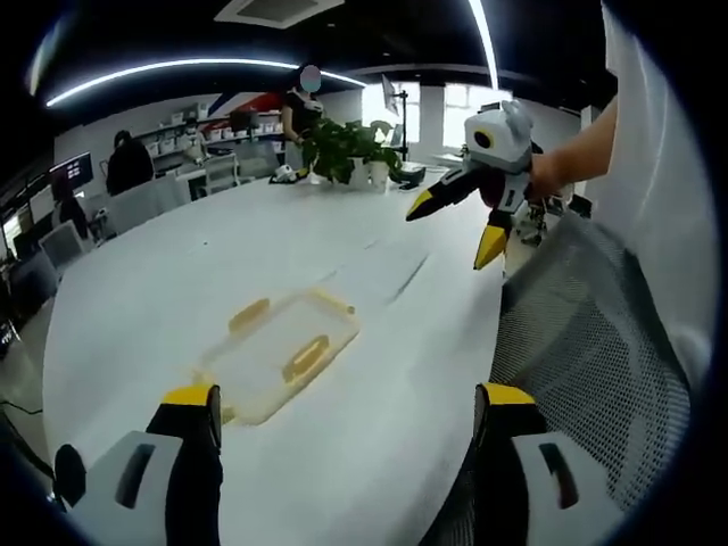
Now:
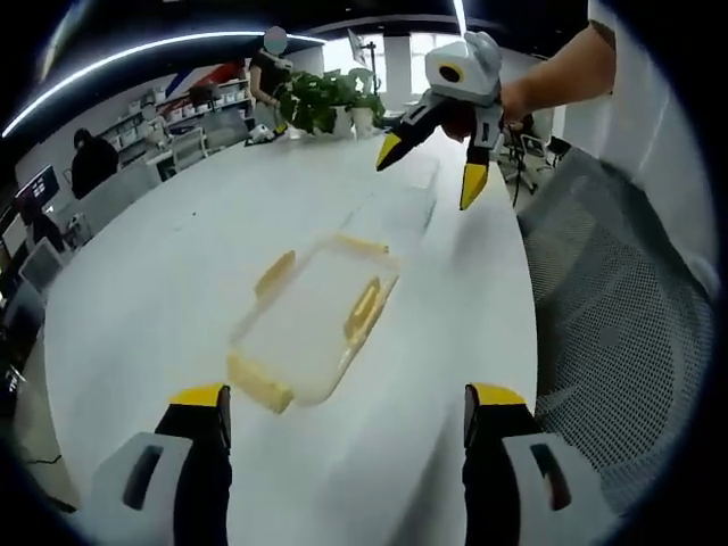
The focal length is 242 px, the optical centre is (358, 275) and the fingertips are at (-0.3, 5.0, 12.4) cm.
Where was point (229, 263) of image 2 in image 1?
[221, 296]
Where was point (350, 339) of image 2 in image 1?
[289, 382]
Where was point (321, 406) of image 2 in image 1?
[254, 427]
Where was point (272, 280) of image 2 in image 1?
[246, 319]
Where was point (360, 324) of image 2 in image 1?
[300, 371]
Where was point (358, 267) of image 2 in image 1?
[323, 322]
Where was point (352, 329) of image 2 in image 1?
[291, 374]
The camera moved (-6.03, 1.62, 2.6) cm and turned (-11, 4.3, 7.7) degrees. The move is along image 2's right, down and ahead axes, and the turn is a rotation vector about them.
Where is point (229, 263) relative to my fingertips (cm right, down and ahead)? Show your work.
Same point in image 1: (221, 296)
Lens distortion: too large to triangulate
Depth ~ 28.4 cm
Right of the camera ~ -16.9 cm
Down from the camera ~ -1.6 cm
Offset = (right, down, depth) - fingertips = (-16.9, -1.6, 28.4) - (-0.3, 5.0, 12.4) = (-16.6, -6.6, 16.0) cm
Between the fingers? no
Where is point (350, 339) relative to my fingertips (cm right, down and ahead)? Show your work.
Same point in image 1: (289, 382)
Lens distortion: too large to triangulate
Depth ~ 18.2 cm
Right of the camera ~ -0.6 cm
Down from the camera ~ 5.0 cm
Offset = (right, down, depth) - fingertips = (-0.6, 5.0, 18.2) - (-0.3, 5.0, 12.4) = (-0.3, 0.0, 5.8) cm
Between the fingers? no
